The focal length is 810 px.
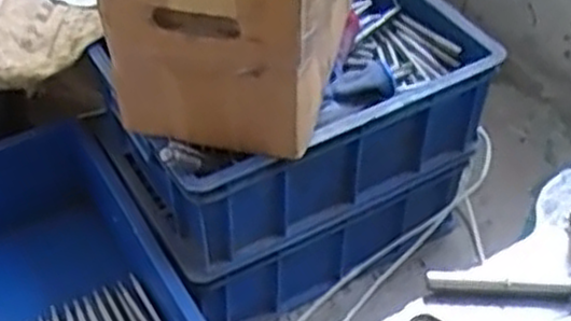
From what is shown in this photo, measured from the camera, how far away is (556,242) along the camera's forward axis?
53.0 cm

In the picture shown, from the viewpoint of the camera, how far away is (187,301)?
881 millimetres

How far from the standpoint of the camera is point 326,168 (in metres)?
0.86

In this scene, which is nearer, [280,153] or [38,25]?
[280,153]

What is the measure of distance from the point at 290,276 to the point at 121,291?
200 mm

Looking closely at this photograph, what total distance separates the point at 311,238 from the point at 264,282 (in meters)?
0.08

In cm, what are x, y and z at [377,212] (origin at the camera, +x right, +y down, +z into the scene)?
(10.9, 6.2, 96.0)

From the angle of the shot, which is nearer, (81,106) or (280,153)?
(280,153)

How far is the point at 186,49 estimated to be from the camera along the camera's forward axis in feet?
2.38

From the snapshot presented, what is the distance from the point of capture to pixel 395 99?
0.85 metres

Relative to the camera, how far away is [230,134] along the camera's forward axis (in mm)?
797

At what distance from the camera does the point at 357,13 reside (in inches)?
40.49

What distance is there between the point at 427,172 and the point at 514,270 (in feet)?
1.51

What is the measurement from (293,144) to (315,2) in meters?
0.15

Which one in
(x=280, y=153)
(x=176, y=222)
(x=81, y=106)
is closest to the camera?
(x=280, y=153)

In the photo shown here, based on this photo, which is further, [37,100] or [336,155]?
[37,100]

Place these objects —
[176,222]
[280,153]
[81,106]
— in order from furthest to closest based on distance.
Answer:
1. [81,106]
2. [176,222]
3. [280,153]

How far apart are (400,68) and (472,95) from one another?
93 mm

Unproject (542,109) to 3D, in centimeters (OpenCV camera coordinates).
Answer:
(39.8, -7.9, 125.9)

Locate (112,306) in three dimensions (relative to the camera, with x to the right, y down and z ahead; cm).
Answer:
(-19.5, 16.5, 91.5)

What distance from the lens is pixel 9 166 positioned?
1.02 meters

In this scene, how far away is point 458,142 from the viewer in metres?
0.97

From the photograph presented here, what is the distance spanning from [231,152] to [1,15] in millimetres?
344
